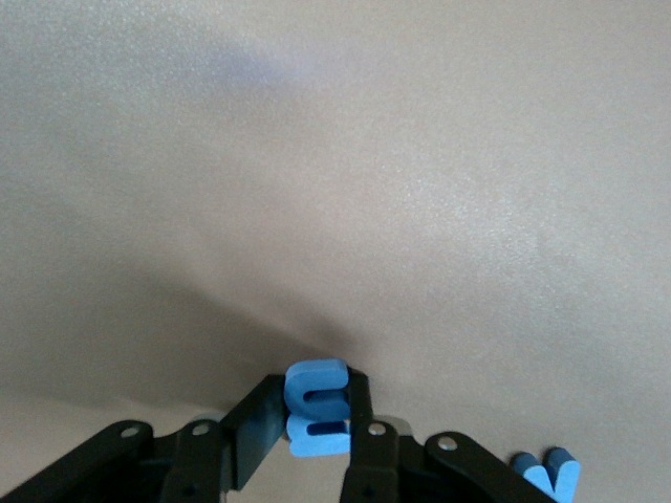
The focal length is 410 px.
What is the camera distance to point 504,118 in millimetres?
136

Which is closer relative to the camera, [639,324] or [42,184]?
[42,184]

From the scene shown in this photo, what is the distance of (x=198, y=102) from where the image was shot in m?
0.127

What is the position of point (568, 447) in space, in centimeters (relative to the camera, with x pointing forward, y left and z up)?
(17.3, -9.9, -8.2)

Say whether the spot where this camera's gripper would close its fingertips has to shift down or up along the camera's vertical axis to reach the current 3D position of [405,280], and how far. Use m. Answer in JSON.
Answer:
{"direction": "up", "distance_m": 0.053}

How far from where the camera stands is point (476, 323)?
154 millimetres

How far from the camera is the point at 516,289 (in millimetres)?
152

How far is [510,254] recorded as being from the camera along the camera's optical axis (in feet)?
0.486

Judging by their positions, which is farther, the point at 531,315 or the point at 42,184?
the point at 531,315

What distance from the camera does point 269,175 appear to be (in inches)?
5.27

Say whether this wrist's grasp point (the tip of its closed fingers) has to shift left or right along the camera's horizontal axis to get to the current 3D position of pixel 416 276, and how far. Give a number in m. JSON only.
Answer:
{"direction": "right", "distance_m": 0.039}

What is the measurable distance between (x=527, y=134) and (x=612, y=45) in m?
0.039

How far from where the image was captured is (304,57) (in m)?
0.126

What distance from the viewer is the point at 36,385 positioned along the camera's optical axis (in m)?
0.145

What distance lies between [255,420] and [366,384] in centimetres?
4.4

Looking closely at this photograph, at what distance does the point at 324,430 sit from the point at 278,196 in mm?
87

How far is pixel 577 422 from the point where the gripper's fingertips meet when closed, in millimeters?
111

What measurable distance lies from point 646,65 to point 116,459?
199mm

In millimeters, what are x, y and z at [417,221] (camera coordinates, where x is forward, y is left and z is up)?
(142, -28, 12)

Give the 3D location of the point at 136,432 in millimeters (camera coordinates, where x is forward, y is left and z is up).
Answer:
(110, 55, -48)

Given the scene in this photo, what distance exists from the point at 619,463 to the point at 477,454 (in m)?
0.120

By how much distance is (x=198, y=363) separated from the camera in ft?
0.487

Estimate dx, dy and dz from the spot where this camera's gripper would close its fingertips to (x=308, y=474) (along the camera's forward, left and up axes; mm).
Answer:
(1, 2, -27)

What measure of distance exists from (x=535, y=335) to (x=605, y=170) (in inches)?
2.59
